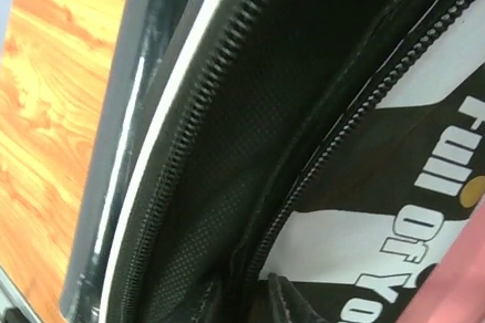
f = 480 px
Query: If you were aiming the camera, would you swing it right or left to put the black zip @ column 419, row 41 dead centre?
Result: right
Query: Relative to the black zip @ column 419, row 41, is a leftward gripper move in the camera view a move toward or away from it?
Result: away from
